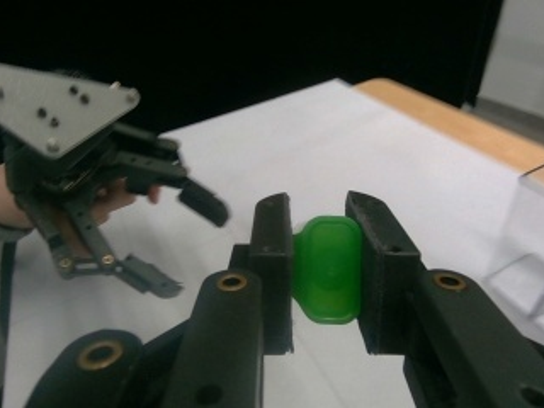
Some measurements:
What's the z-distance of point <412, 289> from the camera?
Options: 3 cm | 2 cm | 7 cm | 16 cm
7 cm

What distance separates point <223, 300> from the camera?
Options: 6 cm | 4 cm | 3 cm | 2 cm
6 cm

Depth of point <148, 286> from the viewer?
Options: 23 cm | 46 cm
23 cm

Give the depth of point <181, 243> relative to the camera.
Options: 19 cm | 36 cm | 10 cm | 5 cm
36 cm

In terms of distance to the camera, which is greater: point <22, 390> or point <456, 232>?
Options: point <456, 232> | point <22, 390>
point <456, 232>

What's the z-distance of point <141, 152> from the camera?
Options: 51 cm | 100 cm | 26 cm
26 cm

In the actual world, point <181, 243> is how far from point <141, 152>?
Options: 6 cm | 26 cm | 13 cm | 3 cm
13 cm

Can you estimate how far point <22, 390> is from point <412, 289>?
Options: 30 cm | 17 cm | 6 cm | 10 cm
30 cm

